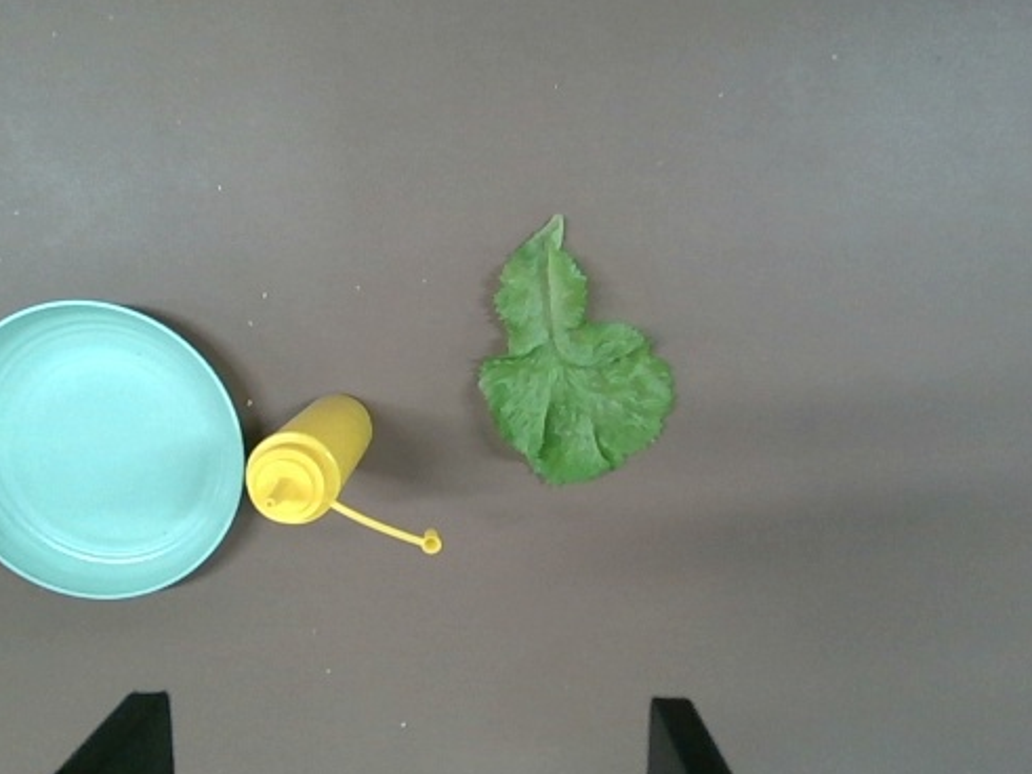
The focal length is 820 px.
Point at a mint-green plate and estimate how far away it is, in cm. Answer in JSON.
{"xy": [91, 436], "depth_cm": 54.1}
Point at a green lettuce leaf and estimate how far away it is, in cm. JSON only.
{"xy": [581, 394], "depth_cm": 53.2}
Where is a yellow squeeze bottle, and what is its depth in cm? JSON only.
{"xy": [301, 467], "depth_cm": 39.5}
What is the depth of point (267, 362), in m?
0.54
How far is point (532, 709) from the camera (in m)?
0.59
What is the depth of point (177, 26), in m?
0.50
